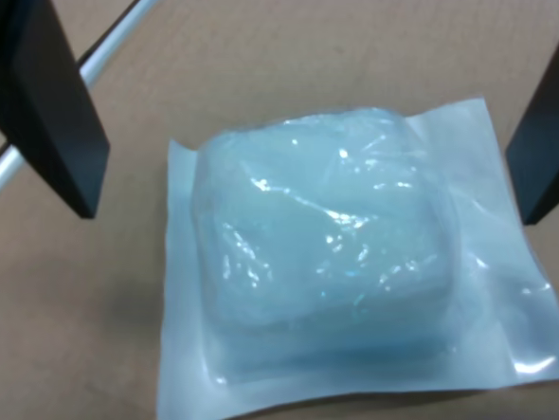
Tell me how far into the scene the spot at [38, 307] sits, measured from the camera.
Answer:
Its depth is about 13.7 centimetres.
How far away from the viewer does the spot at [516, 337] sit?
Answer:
Around 12.4 centimetres.
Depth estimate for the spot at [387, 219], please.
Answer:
It's about 11.2 centimetres away.
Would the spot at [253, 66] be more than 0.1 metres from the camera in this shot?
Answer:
Yes
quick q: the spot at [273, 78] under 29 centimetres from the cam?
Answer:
Yes
